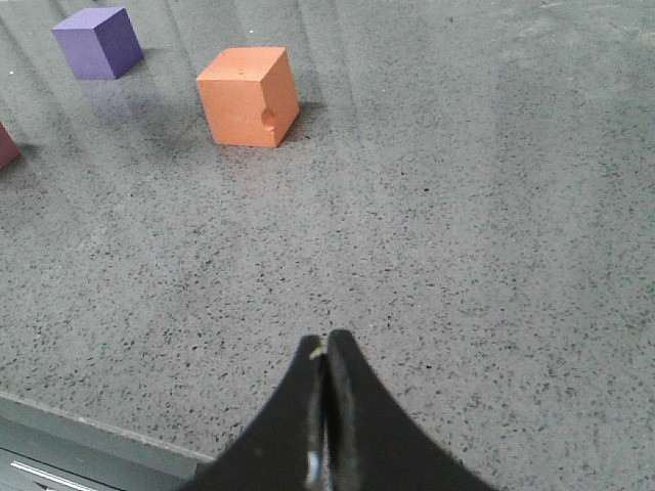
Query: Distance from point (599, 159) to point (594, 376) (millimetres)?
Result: 170 millimetres
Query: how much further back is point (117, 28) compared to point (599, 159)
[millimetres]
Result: 239 millimetres
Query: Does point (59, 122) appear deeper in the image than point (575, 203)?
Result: Yes
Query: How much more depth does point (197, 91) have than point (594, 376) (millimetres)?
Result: 298 millimetres
